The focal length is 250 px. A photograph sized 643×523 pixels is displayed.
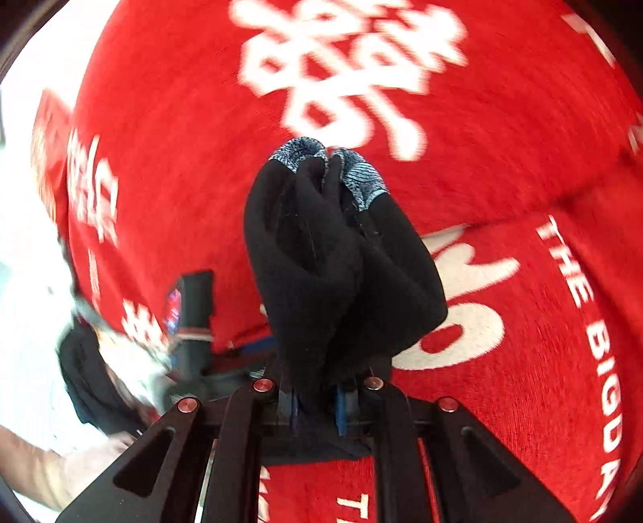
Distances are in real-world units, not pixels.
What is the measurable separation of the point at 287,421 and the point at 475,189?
0.776ft

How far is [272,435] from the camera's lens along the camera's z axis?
6.7cm

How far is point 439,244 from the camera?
257 mm

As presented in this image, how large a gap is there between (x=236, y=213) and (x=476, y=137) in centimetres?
25.6

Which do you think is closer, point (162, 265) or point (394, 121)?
point (394, 121)

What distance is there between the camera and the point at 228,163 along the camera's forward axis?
22.6 centimetres

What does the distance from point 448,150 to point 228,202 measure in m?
0.230

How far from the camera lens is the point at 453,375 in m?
0.188

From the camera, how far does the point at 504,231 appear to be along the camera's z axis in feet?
0.675

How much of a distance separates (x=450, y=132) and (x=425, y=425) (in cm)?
20.6

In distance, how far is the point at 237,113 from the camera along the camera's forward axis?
7.50 inches

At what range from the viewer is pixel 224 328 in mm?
479

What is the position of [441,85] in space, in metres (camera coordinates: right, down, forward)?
(0.102, -0.153, 0.137)

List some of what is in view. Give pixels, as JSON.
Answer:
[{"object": "black pants", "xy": [337, 272]}, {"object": "red cover", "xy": [523, 161]}]

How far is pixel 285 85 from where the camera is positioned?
16.8 centimetres

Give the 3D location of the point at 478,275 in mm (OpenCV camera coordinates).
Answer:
(165, 2, 212)

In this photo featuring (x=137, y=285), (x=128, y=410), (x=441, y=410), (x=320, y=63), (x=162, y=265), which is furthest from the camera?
(x=128, y=410)
